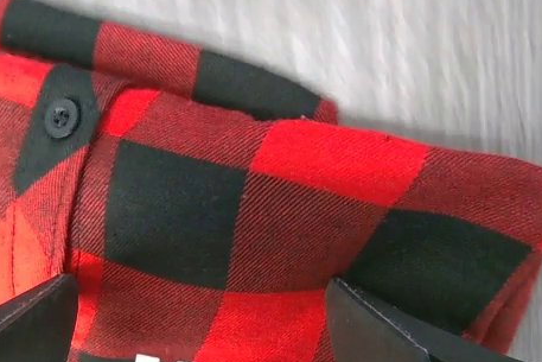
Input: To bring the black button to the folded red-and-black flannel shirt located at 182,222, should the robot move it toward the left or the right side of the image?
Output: right
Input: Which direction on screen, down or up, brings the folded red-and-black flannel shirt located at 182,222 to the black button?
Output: up
